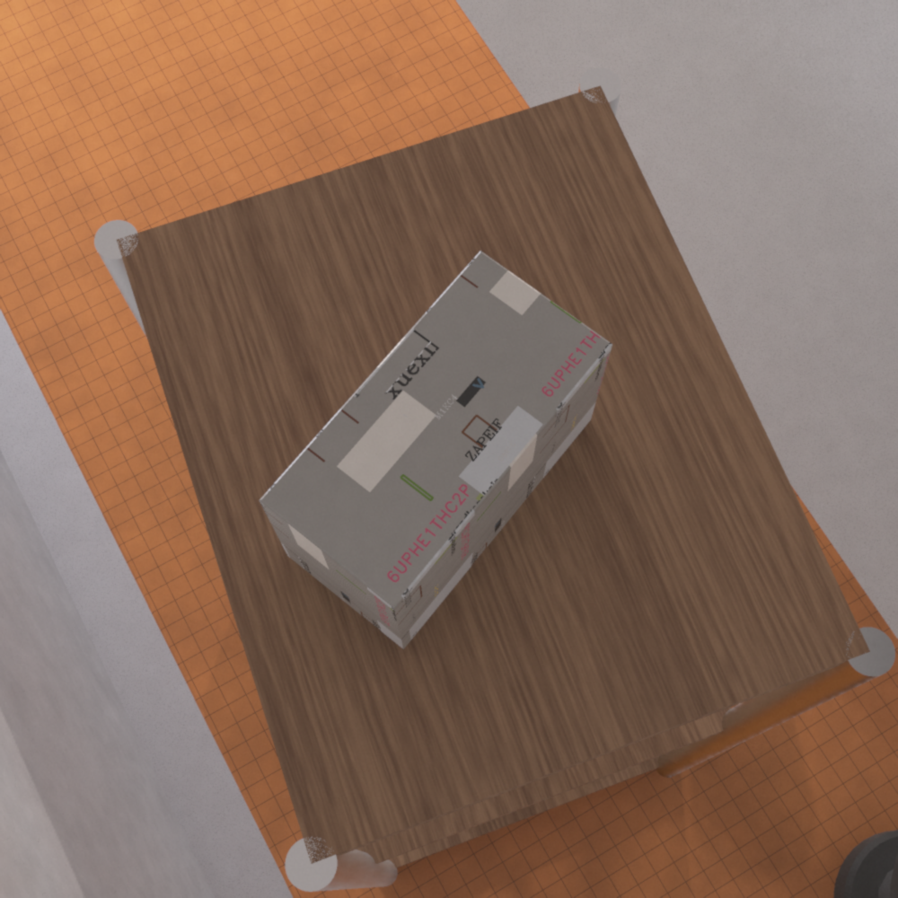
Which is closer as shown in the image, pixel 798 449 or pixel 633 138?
pixel 798 449

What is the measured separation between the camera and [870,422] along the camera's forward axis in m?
1.79

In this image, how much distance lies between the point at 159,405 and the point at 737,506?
26.62 inches

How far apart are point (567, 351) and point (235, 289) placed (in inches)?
6.78

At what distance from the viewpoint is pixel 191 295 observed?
1.810ft

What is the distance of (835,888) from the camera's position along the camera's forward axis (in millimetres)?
943

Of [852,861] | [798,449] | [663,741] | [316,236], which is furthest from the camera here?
[798,449]

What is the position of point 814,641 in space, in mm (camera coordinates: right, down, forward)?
(146, 77, 500)

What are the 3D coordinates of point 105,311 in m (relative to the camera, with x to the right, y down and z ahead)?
(-0.305, -0.122, 1.111)

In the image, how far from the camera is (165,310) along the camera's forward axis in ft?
1.80

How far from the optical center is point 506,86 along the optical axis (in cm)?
118.5

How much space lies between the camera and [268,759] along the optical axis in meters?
0.98

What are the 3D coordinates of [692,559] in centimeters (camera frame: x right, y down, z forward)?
(10.0, 4.5, 51.2)

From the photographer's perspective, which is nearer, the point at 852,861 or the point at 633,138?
the point at 852,861

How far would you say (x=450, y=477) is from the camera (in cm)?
43.9

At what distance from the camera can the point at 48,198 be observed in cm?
114.9

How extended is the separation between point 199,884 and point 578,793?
76.1 centimetres

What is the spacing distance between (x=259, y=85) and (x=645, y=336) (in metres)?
0.76

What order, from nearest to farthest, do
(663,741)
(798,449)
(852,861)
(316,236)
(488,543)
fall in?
(488,543) < (316,236) < (663,741) < (852,861) < (798,449)

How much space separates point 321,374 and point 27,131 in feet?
2.51

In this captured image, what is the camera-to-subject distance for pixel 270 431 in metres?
0.53

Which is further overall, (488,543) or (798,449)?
(798,449)

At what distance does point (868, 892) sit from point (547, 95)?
4.554ft
